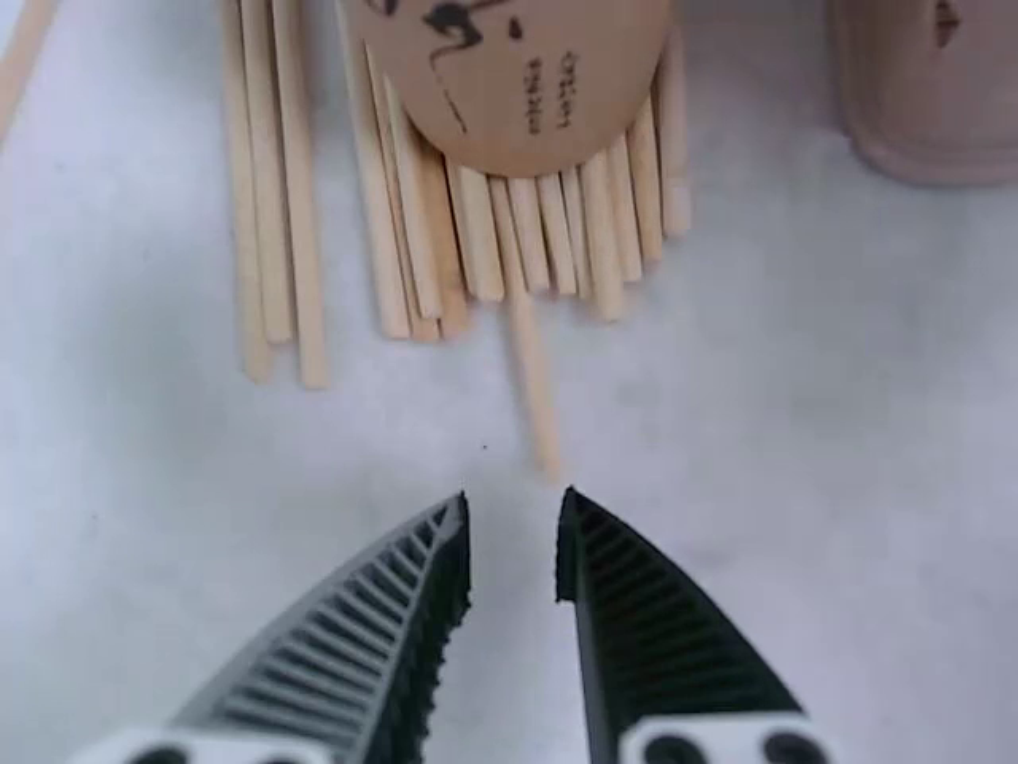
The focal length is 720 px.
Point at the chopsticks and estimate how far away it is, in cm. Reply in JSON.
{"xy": [476, 239], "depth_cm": 17.0}
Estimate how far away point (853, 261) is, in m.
0.176
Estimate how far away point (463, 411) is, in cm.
19.1
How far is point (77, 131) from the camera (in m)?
0.186
